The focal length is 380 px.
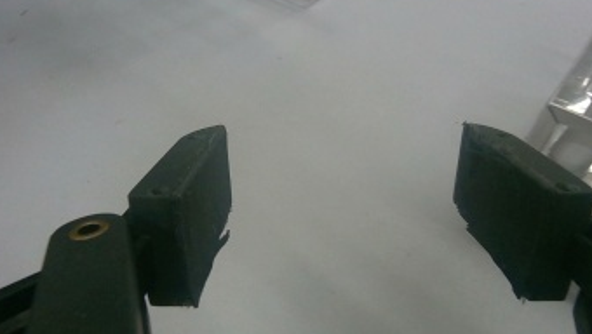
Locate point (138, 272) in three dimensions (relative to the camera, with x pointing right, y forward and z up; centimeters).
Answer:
(-2.6, 6.4, -1.7)

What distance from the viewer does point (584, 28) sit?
10.24 inches

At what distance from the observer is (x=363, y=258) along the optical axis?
17.2cm

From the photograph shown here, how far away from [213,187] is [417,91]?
0.184 metres

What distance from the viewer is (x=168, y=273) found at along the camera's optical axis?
7.3cm

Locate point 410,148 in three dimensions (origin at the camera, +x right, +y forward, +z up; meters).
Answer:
(0.064, 0.208, 0.010)

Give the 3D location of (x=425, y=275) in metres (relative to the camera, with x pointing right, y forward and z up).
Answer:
(0.057, 0.165, -0.048)

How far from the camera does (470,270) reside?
165 mm

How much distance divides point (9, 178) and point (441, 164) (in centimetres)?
23.7

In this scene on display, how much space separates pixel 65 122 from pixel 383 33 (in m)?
0.223

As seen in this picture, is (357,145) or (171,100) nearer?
(357,145)

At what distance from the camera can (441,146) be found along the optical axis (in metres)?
0.207

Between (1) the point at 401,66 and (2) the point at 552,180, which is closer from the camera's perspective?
(2) the point at 552,180

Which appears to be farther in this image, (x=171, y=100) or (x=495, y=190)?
(x=171, y=100)

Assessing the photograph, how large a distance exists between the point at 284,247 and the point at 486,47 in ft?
0.660

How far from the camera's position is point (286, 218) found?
18.8cm

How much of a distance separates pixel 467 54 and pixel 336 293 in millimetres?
189

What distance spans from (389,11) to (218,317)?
25.1 cm

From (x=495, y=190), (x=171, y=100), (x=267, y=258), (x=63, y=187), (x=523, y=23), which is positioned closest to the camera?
(x=495, y=190)

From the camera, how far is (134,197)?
70mm

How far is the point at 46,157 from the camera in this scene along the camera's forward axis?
0.225 metres

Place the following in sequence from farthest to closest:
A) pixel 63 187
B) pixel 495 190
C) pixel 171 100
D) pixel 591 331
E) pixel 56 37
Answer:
pixel 56 37 > pixel 171 100 > pixel 63 187 > pixel 495 190 > pixel 591 331

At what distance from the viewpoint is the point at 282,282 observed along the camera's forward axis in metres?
0.169
